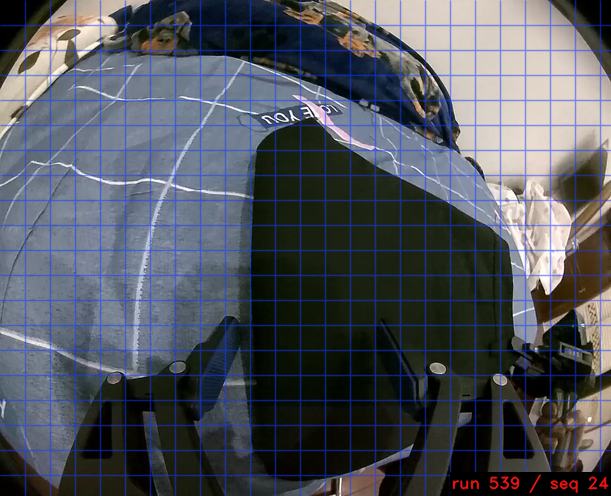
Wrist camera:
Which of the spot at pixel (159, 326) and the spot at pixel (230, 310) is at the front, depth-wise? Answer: the spot at pixel (159, 326)
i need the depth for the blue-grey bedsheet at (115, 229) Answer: 11.0 cm
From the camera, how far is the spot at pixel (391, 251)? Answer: 16.1 cm
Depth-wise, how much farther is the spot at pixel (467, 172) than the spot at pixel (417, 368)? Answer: 45.1 cm
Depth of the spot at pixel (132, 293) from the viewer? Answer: 10.4 cm
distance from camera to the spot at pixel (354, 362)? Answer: 11.6 cm
